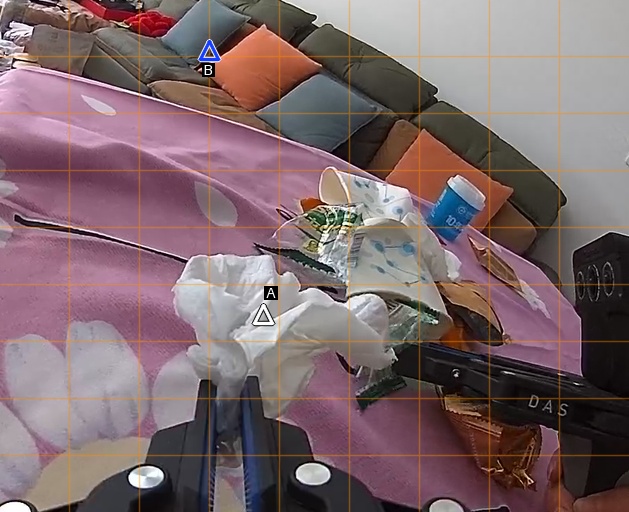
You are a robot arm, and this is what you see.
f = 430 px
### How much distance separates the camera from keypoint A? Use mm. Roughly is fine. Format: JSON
{"result_mm": 133}

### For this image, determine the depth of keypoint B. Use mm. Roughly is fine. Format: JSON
{"result_mm": 1972}

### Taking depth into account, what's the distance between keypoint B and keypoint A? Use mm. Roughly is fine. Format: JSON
{"result_mm": 2177}

